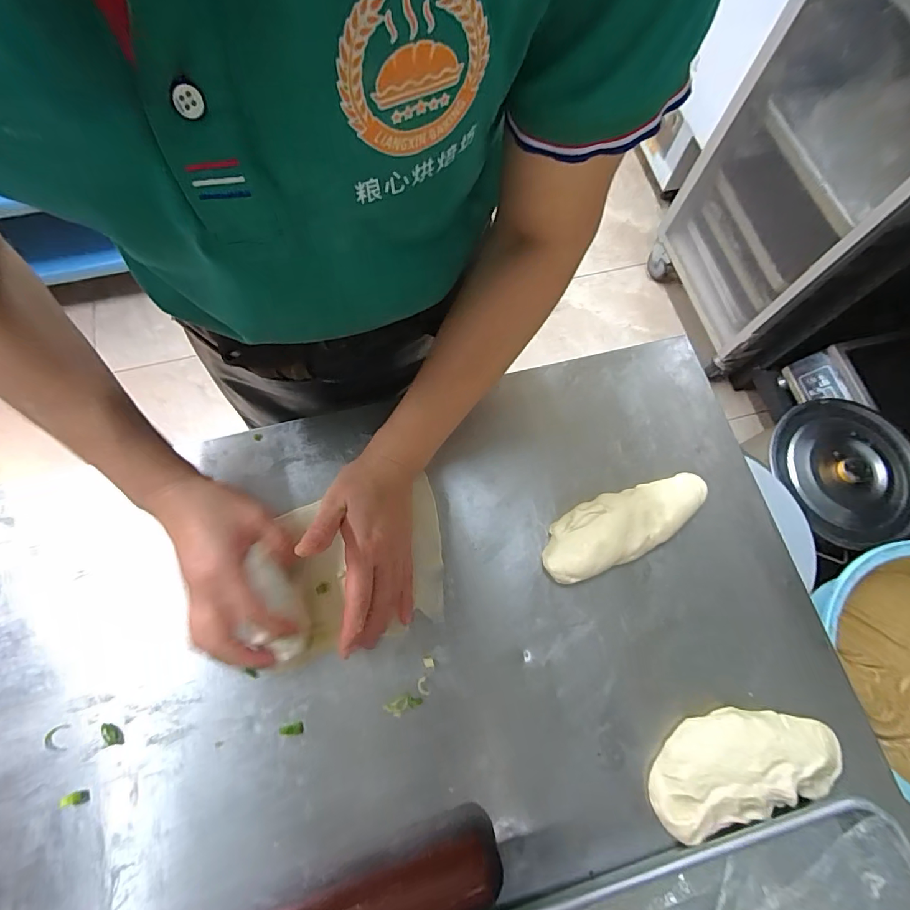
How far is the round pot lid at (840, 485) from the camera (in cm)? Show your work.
Opposite edges: (841, 399), (841, 548)
Real size ≈ 31.6 cm
Size in pixels = 548 - 399 = 149 px
Focal length ≈ 450 px
Depth = focal length * real size / size in pixels = 450 * 31.6 / 149 = 95.4 cm
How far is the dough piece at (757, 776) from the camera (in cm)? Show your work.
Opposite edges: (648, 797), (833, 731)
Real size ≈ 15.4 cm
Size in pixels = sqrt((833 - 648)^2 + (797 - 731)^2) = 196 px
Depth = focal length * real size / size in pixels = 450 * 15.4 / 196 = 35.4 cm
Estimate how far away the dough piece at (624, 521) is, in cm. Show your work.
Opposite edges: (541, 559), (708, 489)
Real size ≈ 16.5 cm
Size in pixels = sqrt((708 - 541)^2 + (559 - 489)^2) = 181 px
Depth = focal length * real size / size in pixels = 450 * 16.5 / 181 = 41.0 cm
